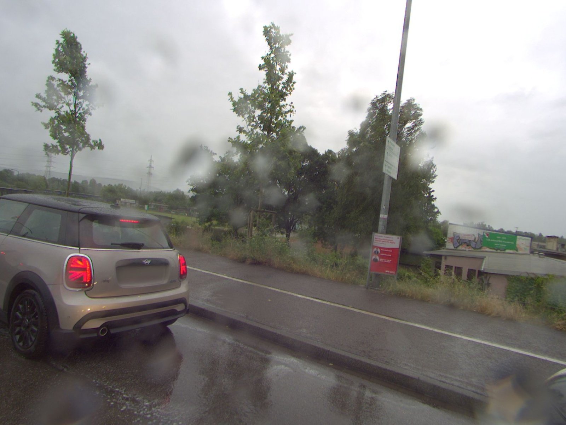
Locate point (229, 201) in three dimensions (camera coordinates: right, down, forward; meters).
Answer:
(-6.34, -1.27, 41.31)

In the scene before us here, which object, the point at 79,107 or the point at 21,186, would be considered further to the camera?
the point at 21,186

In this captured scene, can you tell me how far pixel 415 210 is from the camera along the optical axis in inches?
1376

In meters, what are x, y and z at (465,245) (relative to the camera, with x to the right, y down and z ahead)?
(26.51, 4.58, 50.83)

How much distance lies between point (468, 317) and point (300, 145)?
6.14 m

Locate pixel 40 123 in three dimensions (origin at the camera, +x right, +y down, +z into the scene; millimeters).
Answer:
(-12176, -4307, 17526)

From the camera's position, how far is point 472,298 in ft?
23.7

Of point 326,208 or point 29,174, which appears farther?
point 326,208

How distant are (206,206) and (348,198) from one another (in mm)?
18313

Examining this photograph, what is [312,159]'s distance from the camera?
43014 mm

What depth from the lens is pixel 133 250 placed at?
358cm

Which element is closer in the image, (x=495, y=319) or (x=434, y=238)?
(x=495, y=319)

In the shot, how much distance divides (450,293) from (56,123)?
1904 centimetres

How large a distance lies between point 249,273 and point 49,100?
565 inches

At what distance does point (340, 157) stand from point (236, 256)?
25.5 metres

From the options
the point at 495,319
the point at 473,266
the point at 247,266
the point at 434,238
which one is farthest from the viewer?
the point at 434,238

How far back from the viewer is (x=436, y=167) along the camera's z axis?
33.3 metres

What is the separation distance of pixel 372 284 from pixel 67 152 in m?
15.8

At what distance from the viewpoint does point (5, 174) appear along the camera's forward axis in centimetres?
1977

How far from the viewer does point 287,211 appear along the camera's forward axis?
42227mm

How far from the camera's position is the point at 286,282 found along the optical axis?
772 cm

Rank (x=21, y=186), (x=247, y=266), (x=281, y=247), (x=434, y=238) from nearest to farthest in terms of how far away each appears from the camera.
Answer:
(x=247, y=266) < (x=281, y=247) < (x=21, y=186) < (x=434, y=238)

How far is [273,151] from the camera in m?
11.9
